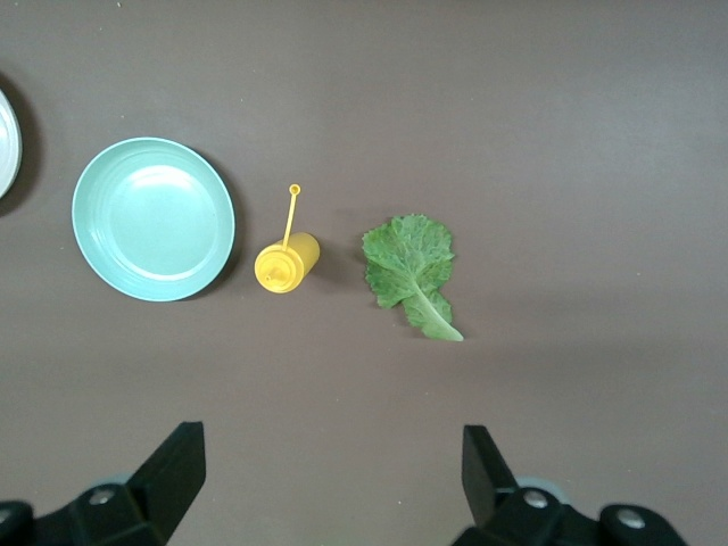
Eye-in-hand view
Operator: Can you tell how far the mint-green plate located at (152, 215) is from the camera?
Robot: I'd estimate 54.9cm.
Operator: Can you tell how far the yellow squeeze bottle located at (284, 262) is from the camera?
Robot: I'd estimate 41.1cm.
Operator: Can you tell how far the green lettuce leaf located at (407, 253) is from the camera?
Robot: I'd estimate 54.2cm.
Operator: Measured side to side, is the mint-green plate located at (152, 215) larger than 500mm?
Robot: nope
